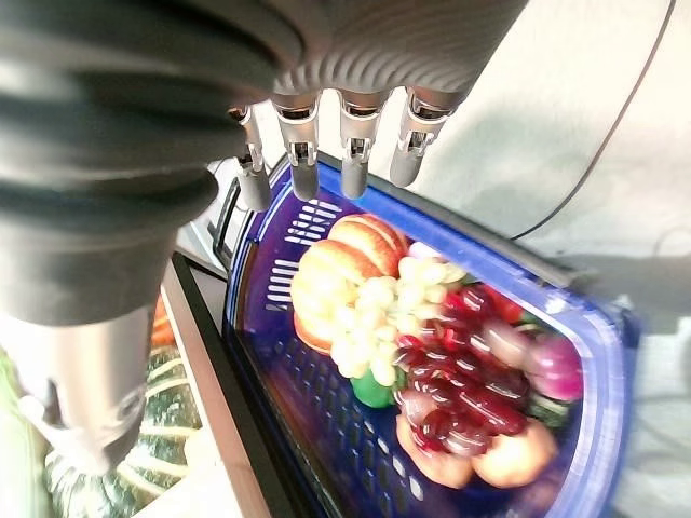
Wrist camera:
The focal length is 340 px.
Out of the surface at [280, 494] and the surface at [598, 232], which one is the farther away? Format: JSON
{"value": "surface at [598, 232]"}
checking depth order, the surface at [553, 43] or the surface at [157, 378] nearer the camera? Format: JSON
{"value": "surface at [157, 378]"}
The surface at [177, 349] — depth in meters? Format: JSON
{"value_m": 0.429}
What is the true 3D distance from the surface at [596, 94] to the surface at [280, 494] in meters? Format: JSON
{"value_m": 0.656}
Find the distance between the surface at [620, 200] and the camera. Measure in meters. Format: JSON
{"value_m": 0.467}
Depth of the surface at [596, 94] from the viewer in meters? Format: JSON
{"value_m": 0.493}
Find the distance between the surface at [157, 378] and the surface at [620, 200]. Measure in meters. Format: JSON
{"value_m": 0.637}
